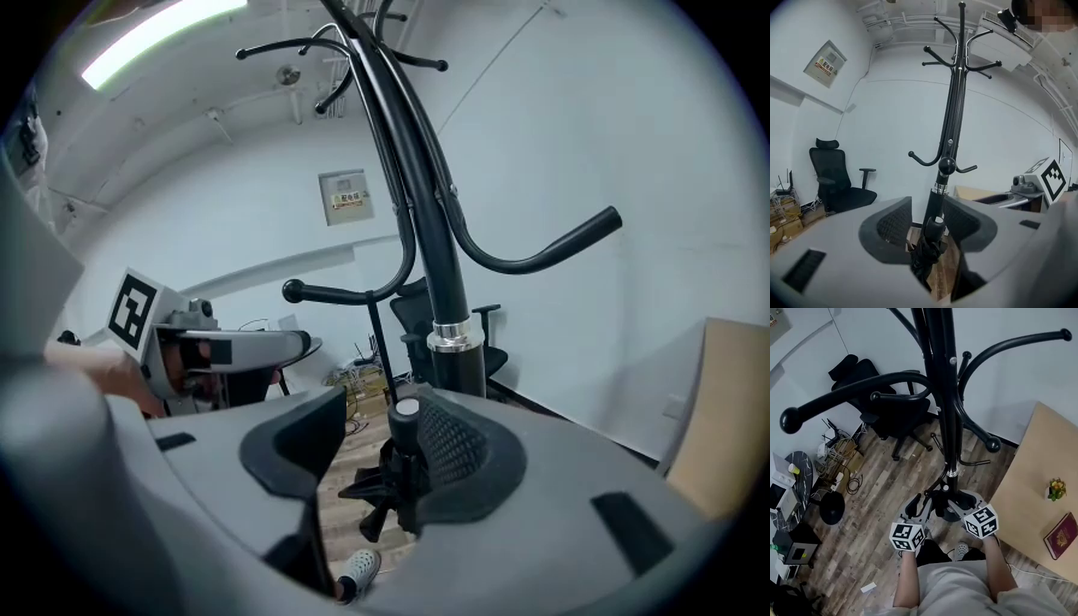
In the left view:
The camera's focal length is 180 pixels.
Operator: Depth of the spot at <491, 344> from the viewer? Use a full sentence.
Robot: The distance between the lens and the spot at <491, 344> is 4.1 feet.
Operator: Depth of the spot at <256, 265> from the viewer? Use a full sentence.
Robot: The distance between the lens and the spot at <256, 265> is 4.7 feet.
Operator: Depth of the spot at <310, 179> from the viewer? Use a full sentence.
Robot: The distance between the lens and the spot at <310, 179> is 4.9 feet.
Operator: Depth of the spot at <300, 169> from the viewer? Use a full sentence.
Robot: The distance between the lens and the spot at <300, 169> is 4.8 feet.
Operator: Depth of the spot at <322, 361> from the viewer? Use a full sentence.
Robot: The distance between the lens and the spot at <322, 361> is 5.4 feet.
